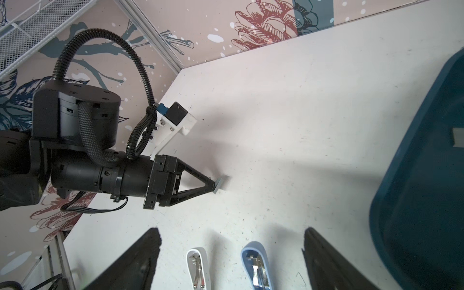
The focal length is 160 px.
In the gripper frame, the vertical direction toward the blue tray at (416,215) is down.
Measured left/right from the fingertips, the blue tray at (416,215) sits 18.4cm right.
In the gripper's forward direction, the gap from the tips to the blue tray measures 4.9cm.
